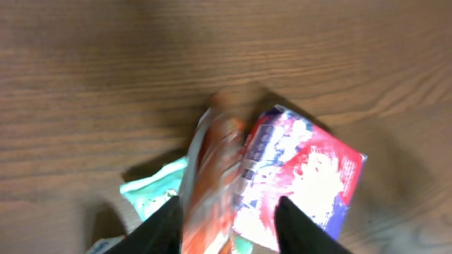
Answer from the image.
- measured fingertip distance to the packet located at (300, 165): 13.7 cm
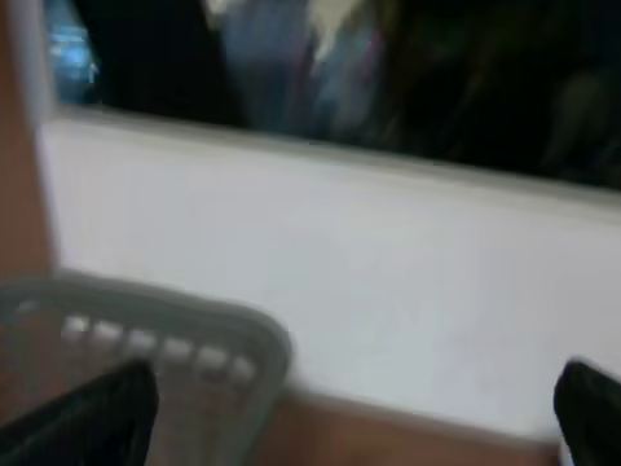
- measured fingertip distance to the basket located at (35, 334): 42.1 cm
